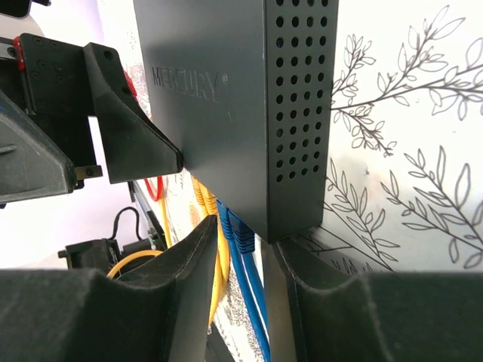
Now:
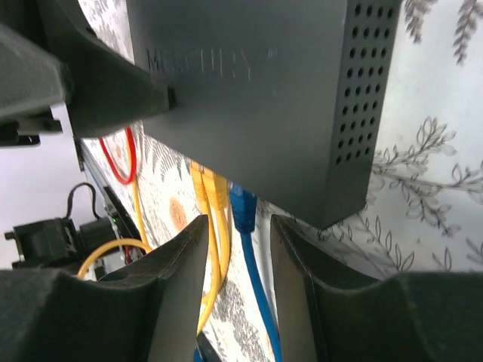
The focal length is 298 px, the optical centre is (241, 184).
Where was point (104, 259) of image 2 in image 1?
hidden
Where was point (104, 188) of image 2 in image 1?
[147, 212]
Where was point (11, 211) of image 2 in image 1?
[69, 237]
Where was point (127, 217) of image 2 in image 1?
[162, 235]
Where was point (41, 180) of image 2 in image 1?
[94, 208]
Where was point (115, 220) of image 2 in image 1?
[154, 240]
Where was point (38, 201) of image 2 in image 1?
[92, 228]
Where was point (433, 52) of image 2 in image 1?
out of view
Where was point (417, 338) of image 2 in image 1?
on the gripper
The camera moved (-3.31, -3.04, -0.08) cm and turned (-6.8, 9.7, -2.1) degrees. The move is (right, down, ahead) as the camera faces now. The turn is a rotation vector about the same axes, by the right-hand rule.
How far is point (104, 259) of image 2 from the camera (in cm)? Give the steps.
In image 1: hidden, so can't triangulate
Depth by eye: about 46.8 cm
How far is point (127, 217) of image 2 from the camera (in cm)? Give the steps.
In image 1: (162, 235)
Lens distortion: small
Corrected for the turn = (162, 235) rotated by (6.8, -9.7, 2.1) degrees = (105, 197)
Parallax in x = 105 - 127 = -22 px
Pixels from centre = 105 - 241 = -136 px
Depth = (focal length * move right - pixels from centre * move ahead) / parallax = (298 * (-3.31) - (-136) * (-0.08)) / (-22) = (-986.38 - 10.88) / (-22) = -997.26 / (-22) = 45.3 cm
